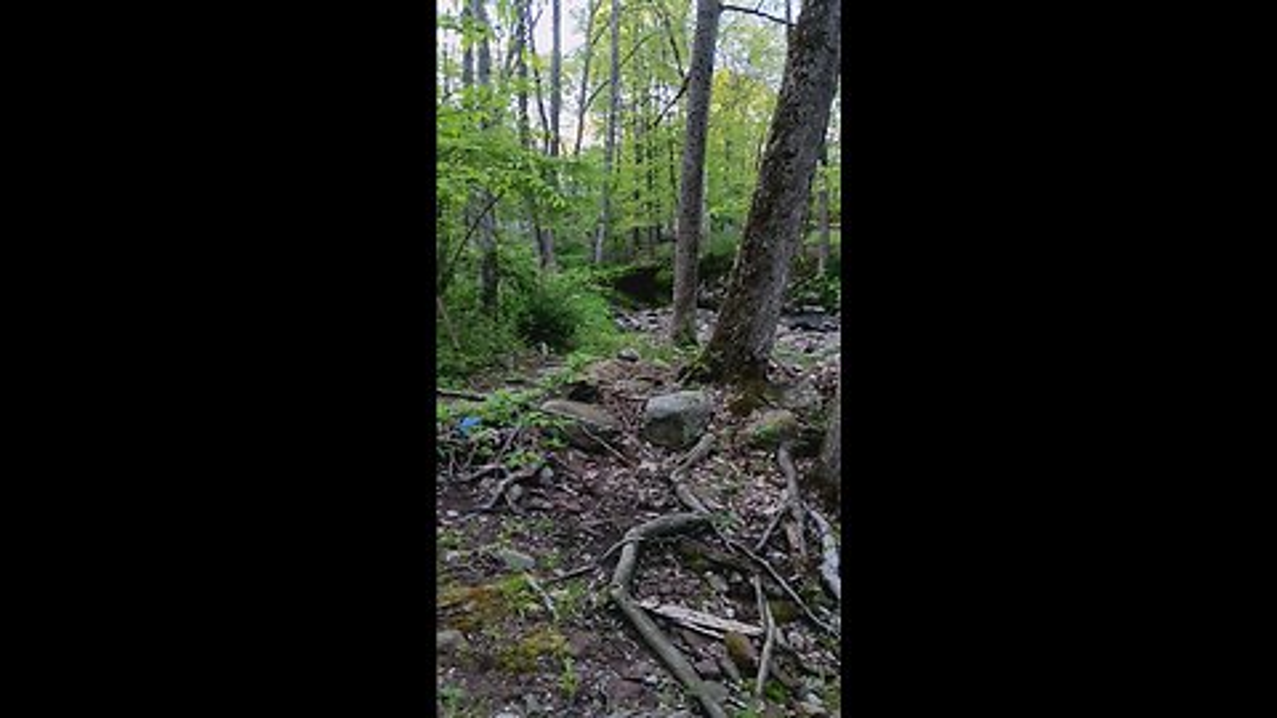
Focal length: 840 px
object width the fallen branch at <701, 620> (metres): 0.06
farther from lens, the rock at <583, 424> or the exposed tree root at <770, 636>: rock
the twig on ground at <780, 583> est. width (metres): 0.03
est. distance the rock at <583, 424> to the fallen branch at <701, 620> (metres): 1.59
